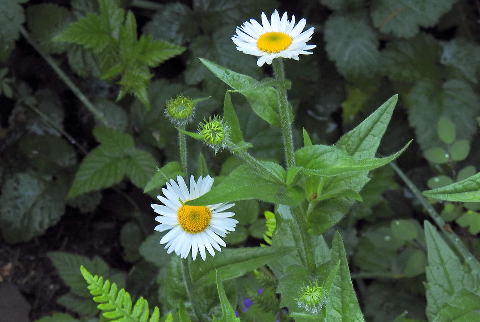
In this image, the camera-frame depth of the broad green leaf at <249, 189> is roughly 32 cm.
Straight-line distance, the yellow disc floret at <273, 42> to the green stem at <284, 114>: 3 cm.
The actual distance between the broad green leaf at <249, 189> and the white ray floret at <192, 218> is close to 4 cm.
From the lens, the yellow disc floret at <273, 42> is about 34 cm away.
